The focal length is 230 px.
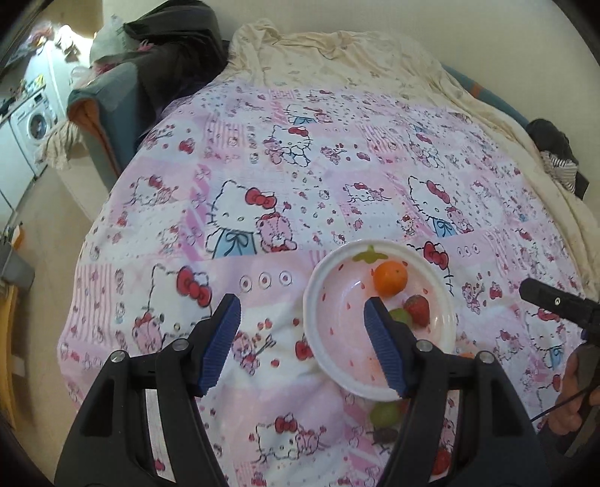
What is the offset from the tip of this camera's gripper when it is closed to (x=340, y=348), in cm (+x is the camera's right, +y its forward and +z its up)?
(4.2, 10.0, -8.3)

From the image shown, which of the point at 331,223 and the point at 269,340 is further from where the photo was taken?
the point at 331,223

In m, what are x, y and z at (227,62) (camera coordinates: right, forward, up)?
(-0.343, 0.789, 0.820)

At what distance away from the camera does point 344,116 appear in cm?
51.5

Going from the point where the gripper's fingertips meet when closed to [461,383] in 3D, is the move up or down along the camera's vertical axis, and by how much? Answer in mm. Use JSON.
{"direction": "down", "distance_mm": 18}

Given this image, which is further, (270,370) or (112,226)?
(112,226)

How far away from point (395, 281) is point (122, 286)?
31.9 centimetres

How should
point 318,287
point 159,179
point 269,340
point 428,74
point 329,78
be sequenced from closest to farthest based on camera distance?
point 269,340
point 318,287
point 159,179
point 329,78
point 428,74

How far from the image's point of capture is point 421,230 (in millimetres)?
311

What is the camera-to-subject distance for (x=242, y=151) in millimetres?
370

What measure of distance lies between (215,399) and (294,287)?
14.7cm

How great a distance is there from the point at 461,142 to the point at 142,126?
85.1 cm

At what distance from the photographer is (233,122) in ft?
1.378

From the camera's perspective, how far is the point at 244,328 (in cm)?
23.0

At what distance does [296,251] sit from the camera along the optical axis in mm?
273

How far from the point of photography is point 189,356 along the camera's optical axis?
0.068 m

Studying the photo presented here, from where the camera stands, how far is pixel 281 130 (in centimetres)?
43.6

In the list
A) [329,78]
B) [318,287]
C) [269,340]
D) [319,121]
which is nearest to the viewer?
[269,340]

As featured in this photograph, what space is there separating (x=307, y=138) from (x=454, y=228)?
0.325 meters

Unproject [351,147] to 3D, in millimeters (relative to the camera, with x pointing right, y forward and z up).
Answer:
(100, 431, 186)

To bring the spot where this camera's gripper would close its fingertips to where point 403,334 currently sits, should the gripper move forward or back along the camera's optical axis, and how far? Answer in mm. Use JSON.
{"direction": "back", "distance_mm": 49}

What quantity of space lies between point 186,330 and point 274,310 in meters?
0.099

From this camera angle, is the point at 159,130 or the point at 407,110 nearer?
the point at 159,130

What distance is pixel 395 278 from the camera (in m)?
0.254

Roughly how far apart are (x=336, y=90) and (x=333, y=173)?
486 millimetres

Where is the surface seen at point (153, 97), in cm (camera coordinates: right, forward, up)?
(-31.3, 34.3, 30.1)

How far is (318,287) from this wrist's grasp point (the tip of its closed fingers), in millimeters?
125
